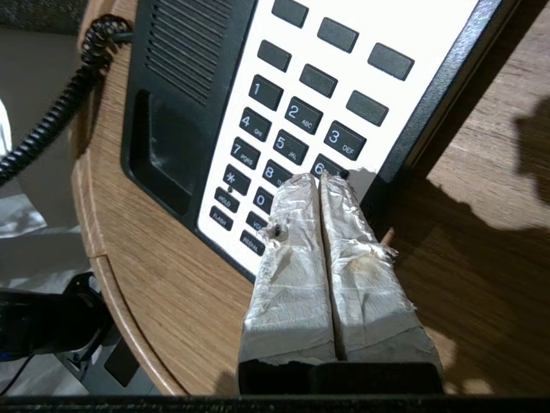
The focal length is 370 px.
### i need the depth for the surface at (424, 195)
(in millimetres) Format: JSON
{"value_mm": 169}

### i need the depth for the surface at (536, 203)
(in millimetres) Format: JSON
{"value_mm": 145}

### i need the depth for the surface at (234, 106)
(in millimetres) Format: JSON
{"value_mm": 164}

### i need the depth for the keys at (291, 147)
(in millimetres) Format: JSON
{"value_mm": 154}

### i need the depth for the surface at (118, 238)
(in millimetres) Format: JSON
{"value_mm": 304}

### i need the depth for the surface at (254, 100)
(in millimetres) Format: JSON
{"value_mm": 157}

